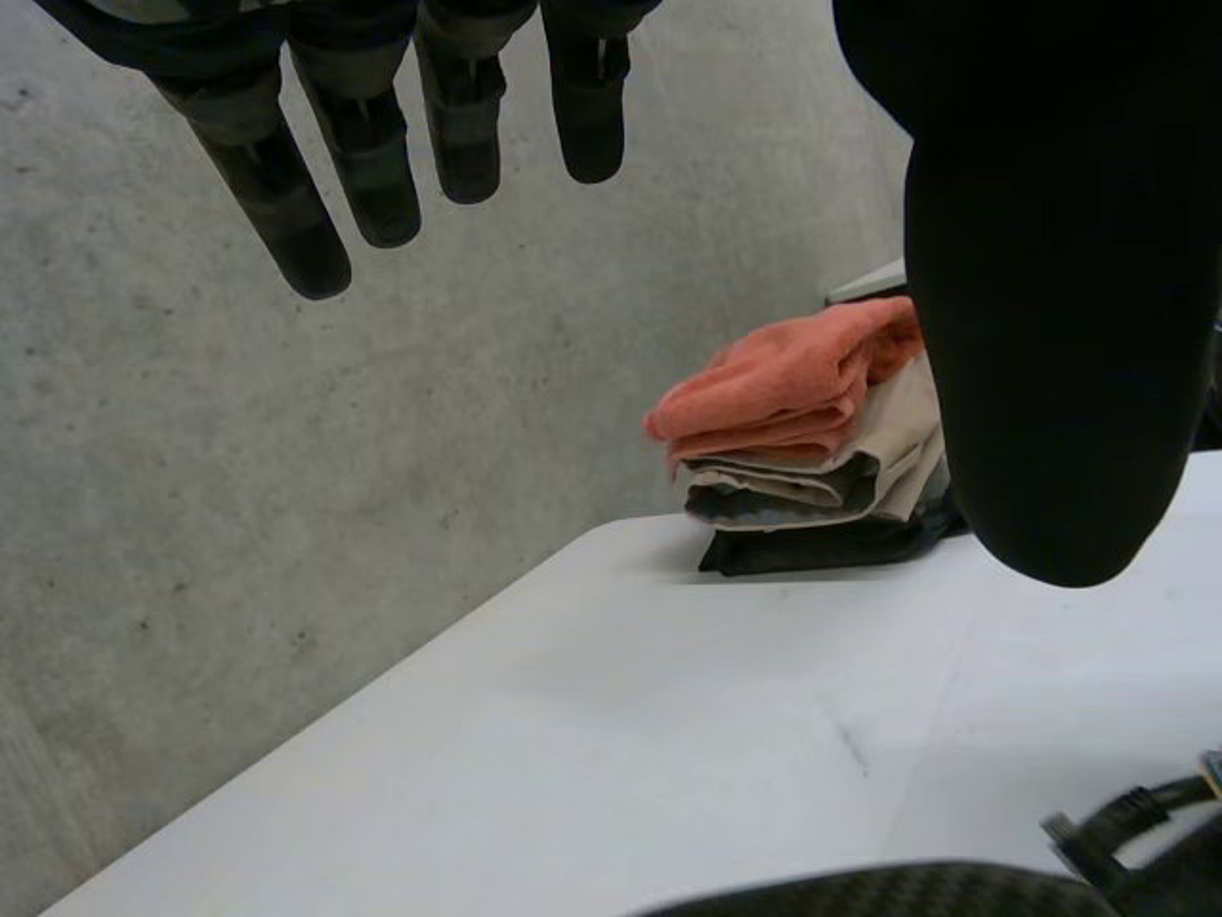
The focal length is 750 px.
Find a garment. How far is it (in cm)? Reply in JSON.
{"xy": [787, 386], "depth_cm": 56.8}
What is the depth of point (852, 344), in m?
0.553
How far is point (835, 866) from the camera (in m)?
0.332
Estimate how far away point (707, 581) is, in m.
0.700
